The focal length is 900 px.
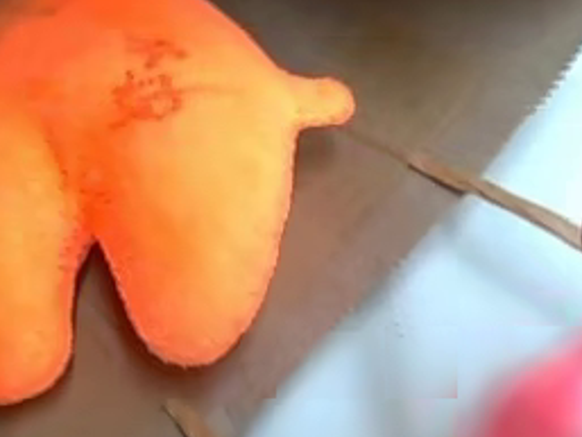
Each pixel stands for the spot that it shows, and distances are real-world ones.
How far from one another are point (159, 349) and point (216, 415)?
23mm

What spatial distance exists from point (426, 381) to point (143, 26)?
3.72 inches

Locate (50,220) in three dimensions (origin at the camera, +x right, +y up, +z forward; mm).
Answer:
(-47, -1, 174)

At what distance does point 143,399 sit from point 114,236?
38 millimetres

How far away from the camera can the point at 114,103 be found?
17.4 centimetres

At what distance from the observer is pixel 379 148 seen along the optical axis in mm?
215

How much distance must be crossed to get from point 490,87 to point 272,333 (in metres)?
0.079

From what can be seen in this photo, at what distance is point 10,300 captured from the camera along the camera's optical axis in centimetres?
16.9

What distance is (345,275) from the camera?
20.2 centimetres

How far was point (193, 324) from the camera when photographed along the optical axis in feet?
0.552

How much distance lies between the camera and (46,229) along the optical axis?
0.569 ft

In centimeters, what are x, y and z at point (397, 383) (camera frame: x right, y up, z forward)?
(2.2, -3.4, 19.6)

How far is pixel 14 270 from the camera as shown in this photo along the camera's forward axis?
0.170 metres

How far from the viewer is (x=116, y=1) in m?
0.190

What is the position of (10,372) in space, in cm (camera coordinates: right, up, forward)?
(-5.4, -3.0, 17.2)

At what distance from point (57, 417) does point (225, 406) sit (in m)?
0.035

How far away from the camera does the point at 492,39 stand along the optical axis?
22.4cm
